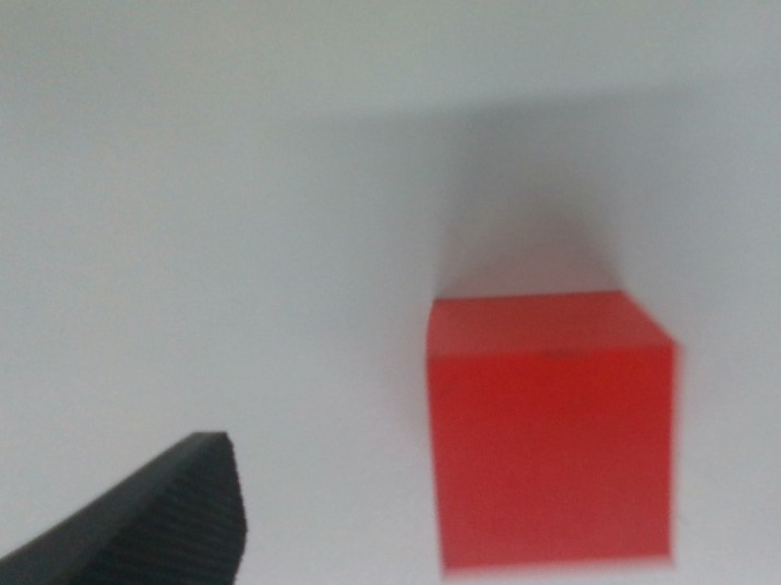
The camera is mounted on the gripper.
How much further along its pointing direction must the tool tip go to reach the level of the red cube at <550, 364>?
roughly 1.2 inches
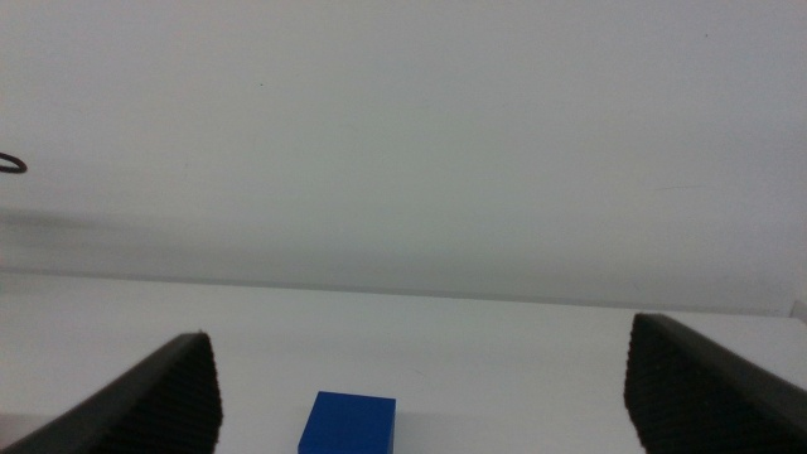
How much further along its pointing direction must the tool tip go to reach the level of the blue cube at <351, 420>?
roughly 8.2 inches
